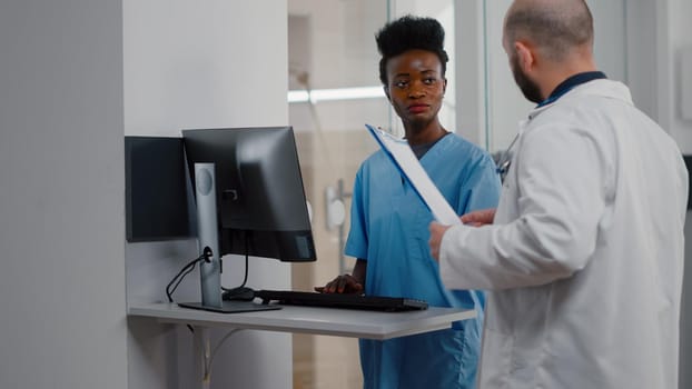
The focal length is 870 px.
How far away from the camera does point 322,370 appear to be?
303cm

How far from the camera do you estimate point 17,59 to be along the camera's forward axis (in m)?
2.18

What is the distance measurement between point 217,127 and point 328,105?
2.51 feet

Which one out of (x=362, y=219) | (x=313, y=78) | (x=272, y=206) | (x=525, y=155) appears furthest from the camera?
(x=313, y=78)

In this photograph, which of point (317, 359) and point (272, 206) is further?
point (317, 359)

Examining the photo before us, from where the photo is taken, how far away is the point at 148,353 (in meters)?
2.09

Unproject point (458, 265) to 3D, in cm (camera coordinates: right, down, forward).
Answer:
(19, 12, 147)

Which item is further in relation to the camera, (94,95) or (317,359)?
(317,359)

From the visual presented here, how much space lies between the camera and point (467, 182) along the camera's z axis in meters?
2.10

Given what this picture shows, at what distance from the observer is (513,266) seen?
1390 mm

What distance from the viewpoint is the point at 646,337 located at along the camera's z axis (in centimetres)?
142

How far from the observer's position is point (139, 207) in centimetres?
206

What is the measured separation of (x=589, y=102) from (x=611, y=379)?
0.45 metres

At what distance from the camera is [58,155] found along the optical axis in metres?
2.12

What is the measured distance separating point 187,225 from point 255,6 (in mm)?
714

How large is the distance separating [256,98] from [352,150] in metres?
0.63

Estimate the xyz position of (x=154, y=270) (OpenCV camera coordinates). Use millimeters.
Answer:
(-464, 184, 2115)

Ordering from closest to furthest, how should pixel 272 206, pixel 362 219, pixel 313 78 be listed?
pixel 272 206 < pixel 362 219 < pixel 313 78

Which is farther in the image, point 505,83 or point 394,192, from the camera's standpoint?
point 505,83

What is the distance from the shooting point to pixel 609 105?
1.45m

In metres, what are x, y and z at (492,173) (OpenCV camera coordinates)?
(0.35, -0.05, 2.10)

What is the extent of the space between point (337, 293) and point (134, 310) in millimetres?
479

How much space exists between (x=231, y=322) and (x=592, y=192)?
0.82 metres
